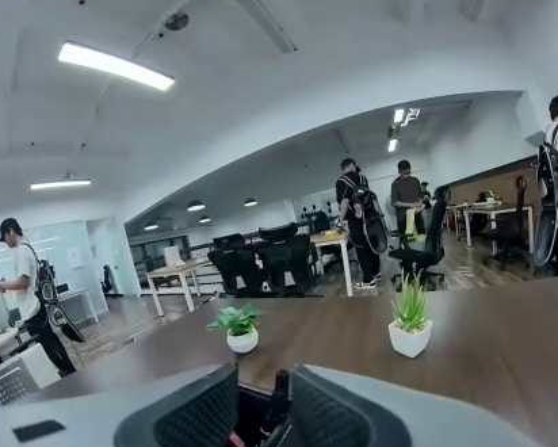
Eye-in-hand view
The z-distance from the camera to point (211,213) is 5.10 m.
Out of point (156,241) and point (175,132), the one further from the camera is point (156,241).
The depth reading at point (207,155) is 3.43 m.
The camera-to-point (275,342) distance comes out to 0.38 m.
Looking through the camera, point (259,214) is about 5.15 m away.
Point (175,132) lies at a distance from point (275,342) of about 4.35 m.
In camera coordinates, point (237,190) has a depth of 5.10 m.
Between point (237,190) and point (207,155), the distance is 1.72 m.
